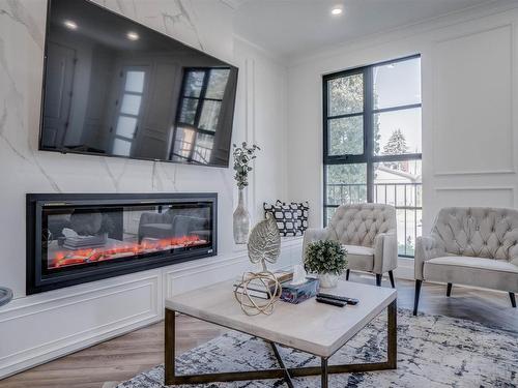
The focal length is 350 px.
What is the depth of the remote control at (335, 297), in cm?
171.5
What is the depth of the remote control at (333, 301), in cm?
166.4
